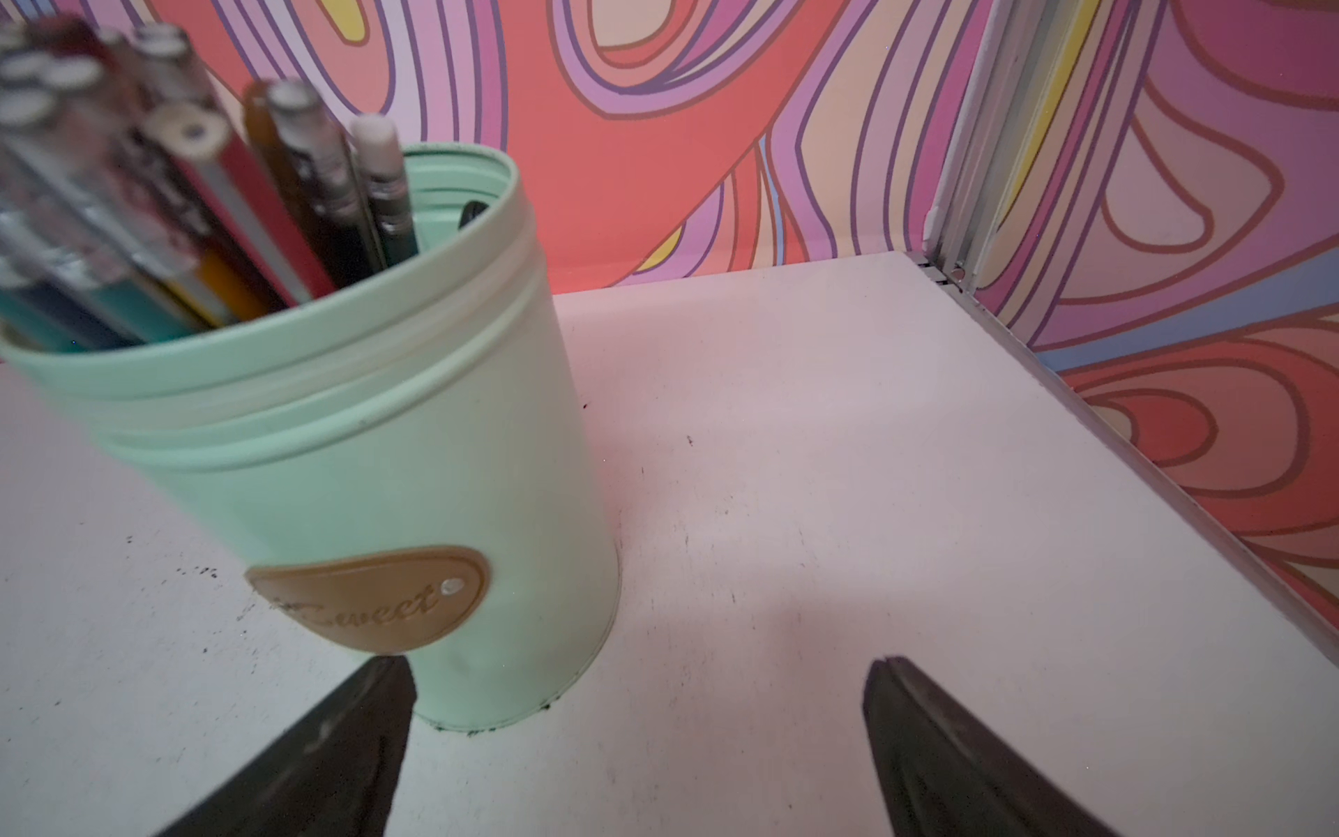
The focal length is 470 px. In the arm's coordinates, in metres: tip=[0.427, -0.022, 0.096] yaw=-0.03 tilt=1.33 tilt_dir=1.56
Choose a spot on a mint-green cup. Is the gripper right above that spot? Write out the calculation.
Mint-green cup: at (369, 423)
Going straight down, the gripper lands at: (669, 806)
Gap right in the picture ~ -0.049 m
Gap up in the picture ~ 0.025 m
Picture right, in the arm's axes = (cos(yaw), sin(yaw)) = (cos(-0.03), sin(-0.03)) = (1.000, -0.030)
Picture up, in the arm's axes = (-sin(yaw), cos(yaw)) = (0.030, 1.000)
Move = gap right * picture right + gap up * picture up = -0.049 * (1.000, -0.030) + 0.025 * (0.030, 1.000) = (-0.048, 0.026) m
Target = tip + move = (0.427, -0.022) + (-0.048, 0.026) = (0.379, 0.004) m
Distance to move = sqrt((-0.048)**2 + 0.026**2) = 0.055 m
Lined up (within 0.02 m)? 0.055 >= 0.02, so no
